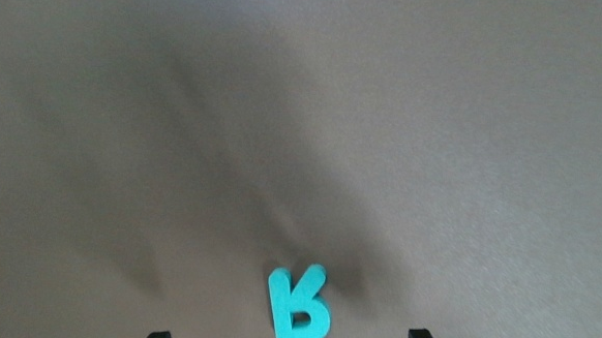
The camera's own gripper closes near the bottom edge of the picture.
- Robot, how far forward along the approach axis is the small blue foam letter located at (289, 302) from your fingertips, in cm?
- 1.5 cm
